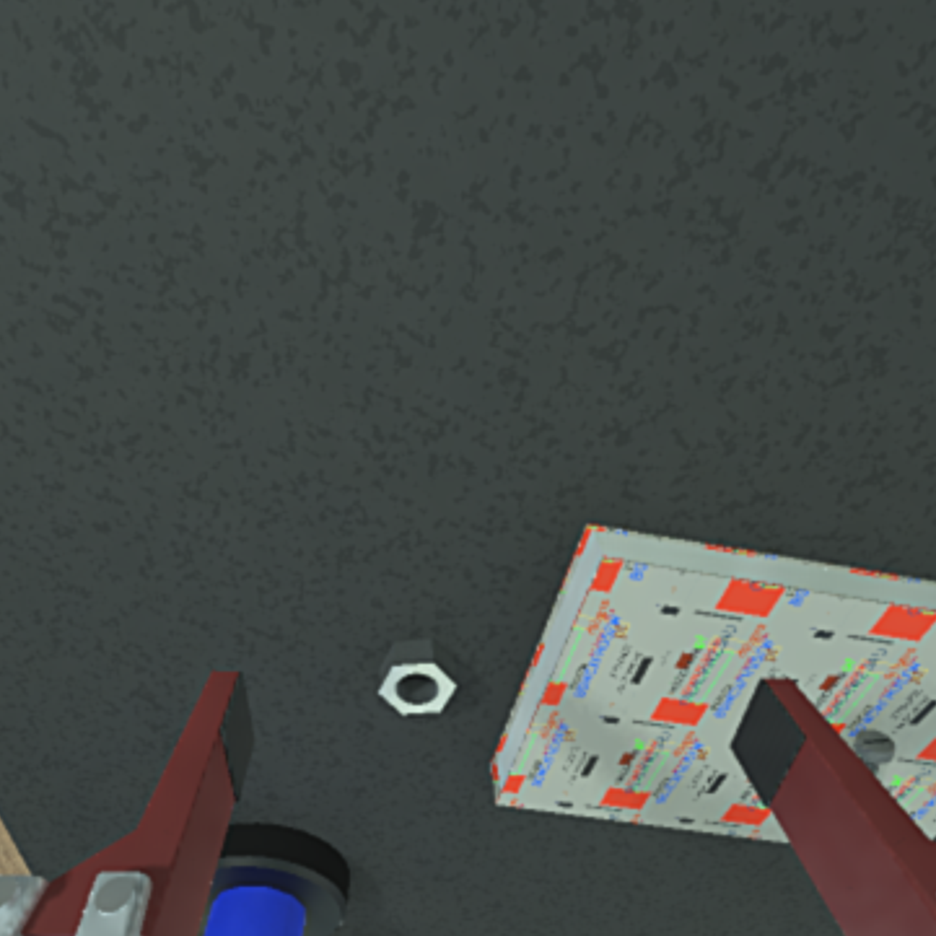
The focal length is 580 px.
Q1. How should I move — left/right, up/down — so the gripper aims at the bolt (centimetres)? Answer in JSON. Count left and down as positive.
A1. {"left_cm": -15.0, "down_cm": 8.1}

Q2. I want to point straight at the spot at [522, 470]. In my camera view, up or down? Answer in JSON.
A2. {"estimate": "up"}

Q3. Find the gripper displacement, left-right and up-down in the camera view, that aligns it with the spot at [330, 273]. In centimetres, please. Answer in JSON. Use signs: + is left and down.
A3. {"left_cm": 3.9, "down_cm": -7.1}

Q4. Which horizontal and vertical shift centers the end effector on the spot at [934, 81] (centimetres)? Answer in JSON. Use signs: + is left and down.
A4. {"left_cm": -10.2, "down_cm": -11.2}

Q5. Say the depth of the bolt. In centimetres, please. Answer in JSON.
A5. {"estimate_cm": 20.7}

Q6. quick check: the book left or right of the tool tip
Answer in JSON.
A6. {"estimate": "right"}

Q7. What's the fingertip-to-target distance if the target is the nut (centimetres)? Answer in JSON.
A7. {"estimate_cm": 11.7}

